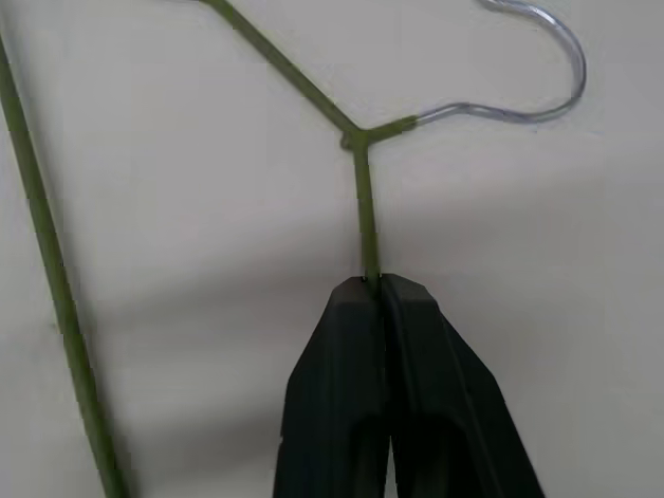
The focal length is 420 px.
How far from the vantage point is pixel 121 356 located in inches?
3.81

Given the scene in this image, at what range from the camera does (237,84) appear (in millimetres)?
107

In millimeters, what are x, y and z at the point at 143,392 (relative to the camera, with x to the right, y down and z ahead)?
(-44, 33, 96)

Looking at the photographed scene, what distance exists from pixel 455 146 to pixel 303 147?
0.131 ft

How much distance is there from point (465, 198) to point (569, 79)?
48mm

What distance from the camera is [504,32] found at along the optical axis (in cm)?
12.0

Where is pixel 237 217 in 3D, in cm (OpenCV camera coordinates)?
(-2.3, -0.8, 10.3)

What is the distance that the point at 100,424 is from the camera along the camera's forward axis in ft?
0.30

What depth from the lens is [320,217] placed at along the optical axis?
105 mm

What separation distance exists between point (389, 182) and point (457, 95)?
0.098 ft

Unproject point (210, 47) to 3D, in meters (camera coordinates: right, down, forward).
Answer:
(-0.031, -0.052, 0.107)

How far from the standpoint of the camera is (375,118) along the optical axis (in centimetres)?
10.4

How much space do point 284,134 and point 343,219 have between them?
0.03 metres

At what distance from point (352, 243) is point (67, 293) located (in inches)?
2.70

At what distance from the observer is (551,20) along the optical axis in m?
0.12

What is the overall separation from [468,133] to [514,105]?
14 mm

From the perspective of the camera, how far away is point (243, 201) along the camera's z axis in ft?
0.34

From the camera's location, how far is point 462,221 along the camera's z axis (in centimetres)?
10.7
